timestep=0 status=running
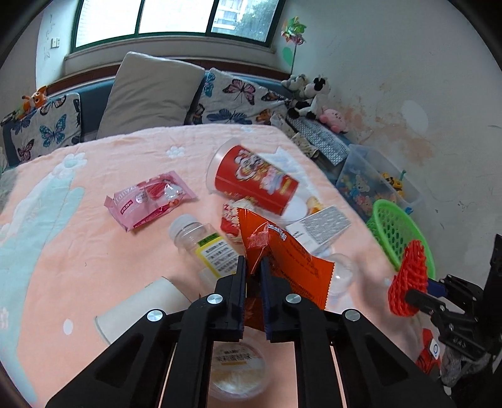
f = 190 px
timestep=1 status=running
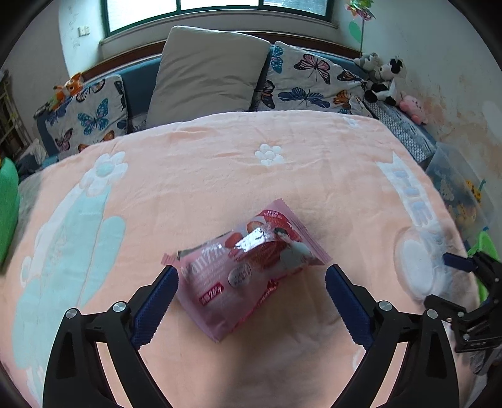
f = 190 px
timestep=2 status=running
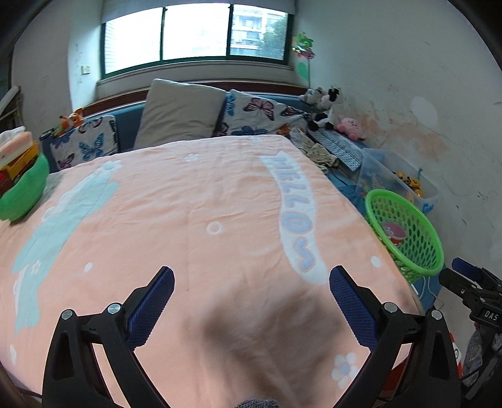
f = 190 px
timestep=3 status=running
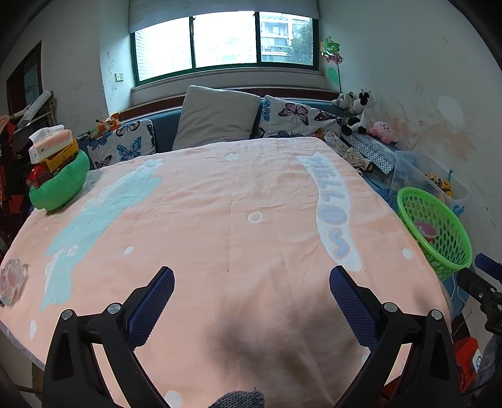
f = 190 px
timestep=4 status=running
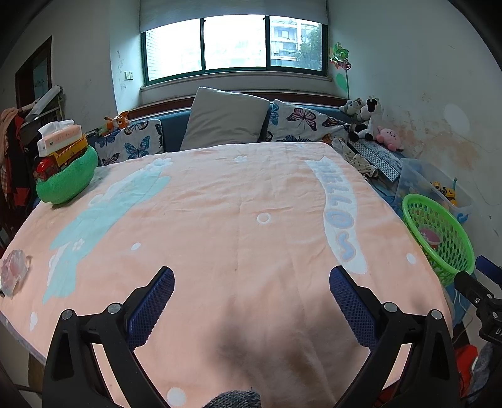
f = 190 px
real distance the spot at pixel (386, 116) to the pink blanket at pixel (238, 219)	142.7 centimeters
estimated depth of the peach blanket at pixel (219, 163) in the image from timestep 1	23.9 centimeters
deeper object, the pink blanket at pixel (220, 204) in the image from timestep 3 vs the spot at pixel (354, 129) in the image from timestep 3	The spot at pixel (354, 129) in the image from timestep 3
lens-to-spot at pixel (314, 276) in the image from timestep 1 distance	16.2 centimeters
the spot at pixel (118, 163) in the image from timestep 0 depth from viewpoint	30.7 centimeters
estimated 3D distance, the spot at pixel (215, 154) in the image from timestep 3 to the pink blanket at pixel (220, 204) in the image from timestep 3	24.4 centimeters
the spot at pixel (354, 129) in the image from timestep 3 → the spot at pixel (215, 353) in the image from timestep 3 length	145.6 centimeters
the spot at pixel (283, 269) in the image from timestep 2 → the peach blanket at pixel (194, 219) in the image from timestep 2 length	16.7 centimeters
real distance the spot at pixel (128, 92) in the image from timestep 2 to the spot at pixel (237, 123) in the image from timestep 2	107.6 centimeters
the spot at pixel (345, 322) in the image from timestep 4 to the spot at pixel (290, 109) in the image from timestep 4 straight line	127.0 centimeters
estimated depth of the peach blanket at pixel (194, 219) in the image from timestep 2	31.6 centimeters
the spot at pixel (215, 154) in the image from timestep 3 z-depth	54.5 centimeters
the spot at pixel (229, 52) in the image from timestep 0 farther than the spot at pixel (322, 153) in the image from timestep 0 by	26.8 centimeters
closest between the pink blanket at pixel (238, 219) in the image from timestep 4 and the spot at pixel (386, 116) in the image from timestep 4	The pink blanket at pixel (238, 219) in the image from timestep 4
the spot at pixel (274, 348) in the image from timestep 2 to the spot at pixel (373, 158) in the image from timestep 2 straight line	90.5 centimeters
